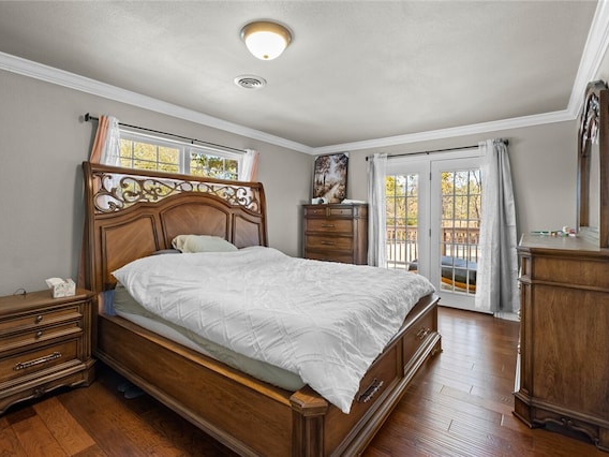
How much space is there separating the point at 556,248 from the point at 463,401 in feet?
3.83

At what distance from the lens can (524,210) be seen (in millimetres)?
3793

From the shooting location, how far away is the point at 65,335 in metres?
2.20

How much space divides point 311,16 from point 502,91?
7.10ft

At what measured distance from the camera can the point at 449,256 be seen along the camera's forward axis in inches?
173

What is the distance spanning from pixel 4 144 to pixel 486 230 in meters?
4.85

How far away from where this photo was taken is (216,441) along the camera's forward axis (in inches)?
68.4

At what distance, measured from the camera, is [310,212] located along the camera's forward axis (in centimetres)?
497

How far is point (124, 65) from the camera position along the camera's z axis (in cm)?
245

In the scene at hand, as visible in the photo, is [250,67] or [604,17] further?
[250,67]

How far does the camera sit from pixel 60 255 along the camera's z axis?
2.62 metres

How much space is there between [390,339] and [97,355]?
2.27 metres

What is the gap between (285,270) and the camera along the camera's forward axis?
9.24 feet

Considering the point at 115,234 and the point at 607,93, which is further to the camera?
the point at 115,234

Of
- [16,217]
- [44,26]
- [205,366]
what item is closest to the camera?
[205,366]

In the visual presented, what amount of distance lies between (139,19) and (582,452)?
11.4 feet

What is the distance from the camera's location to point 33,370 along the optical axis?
2.06 metres

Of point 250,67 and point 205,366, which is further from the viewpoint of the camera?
point 250,67

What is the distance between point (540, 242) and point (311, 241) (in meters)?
3.22

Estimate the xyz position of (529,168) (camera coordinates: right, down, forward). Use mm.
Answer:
(2731, -724, 3758)

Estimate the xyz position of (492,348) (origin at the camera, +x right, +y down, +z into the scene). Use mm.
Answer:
(1797, 1142, 2952)

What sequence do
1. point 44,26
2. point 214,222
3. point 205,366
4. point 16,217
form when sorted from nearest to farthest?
point 205,366
point 44,26
point 16,217
point 214,222

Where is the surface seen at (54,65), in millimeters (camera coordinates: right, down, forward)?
(-2006, -1301, 2474)
